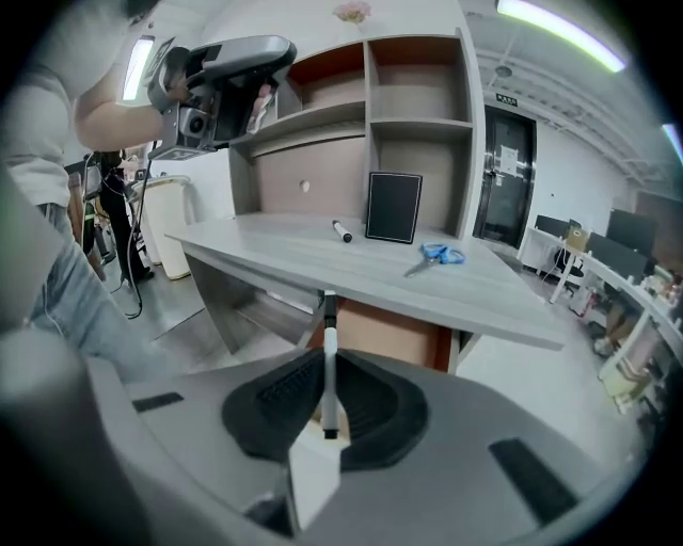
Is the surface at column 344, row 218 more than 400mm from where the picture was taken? Yes.
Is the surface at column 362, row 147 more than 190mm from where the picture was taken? Yes.
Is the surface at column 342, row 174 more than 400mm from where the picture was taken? Yes.
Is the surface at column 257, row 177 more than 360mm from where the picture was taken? Yes.
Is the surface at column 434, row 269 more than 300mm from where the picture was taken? No.
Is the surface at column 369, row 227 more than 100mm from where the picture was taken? Yes.
